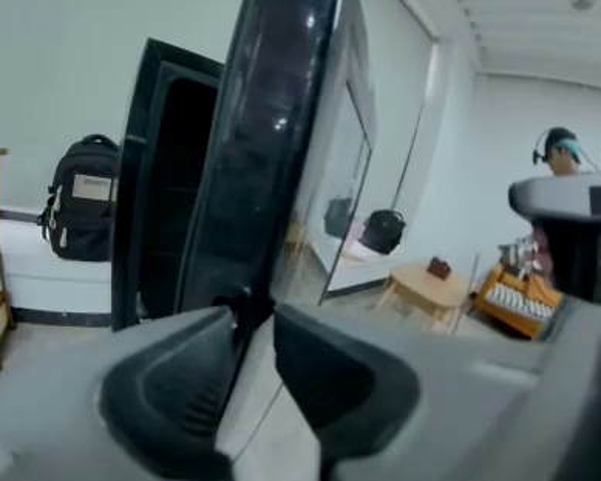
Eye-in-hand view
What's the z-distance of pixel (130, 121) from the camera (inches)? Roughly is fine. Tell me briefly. Close to 6 in.
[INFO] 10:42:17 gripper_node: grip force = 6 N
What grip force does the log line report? The log line reports a grip force of 6 N.
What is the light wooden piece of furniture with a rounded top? a small table
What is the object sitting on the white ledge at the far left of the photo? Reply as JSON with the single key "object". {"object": "backpack"}
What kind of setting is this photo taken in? It is taken indoors, in a room with pale walls.
